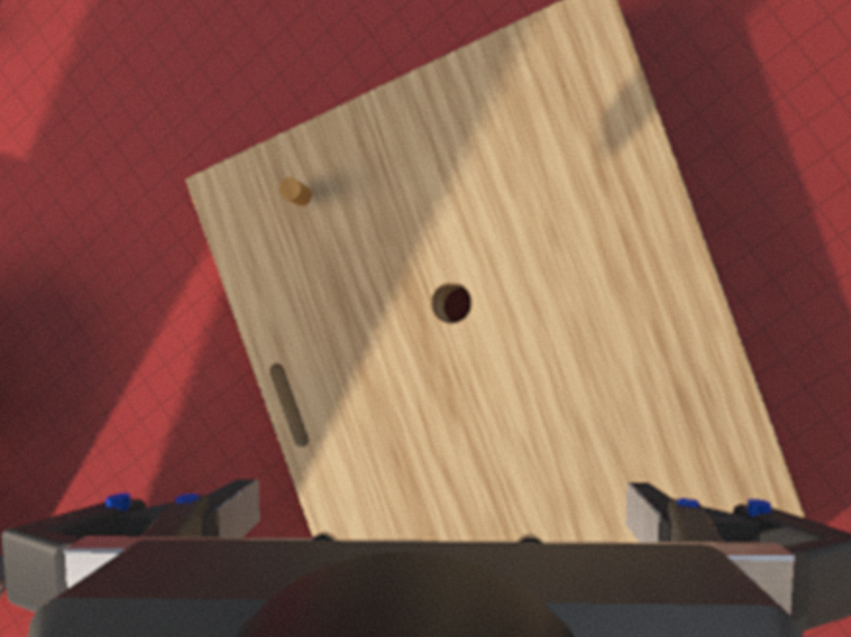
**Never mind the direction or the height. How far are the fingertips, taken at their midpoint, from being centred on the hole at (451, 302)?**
6 cm

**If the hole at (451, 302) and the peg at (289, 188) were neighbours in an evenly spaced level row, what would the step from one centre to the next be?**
7 cm

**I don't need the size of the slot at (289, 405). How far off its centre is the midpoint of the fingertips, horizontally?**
8 cm

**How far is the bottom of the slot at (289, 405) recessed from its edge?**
1 cm

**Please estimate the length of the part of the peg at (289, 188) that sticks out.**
1 cm

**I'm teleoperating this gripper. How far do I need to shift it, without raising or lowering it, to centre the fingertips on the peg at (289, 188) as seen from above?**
12 cm

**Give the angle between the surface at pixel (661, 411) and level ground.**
0 degrees

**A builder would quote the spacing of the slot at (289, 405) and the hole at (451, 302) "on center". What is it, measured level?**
8 cm

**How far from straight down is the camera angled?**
14 degrees

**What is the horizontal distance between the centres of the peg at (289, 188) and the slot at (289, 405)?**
8 cm

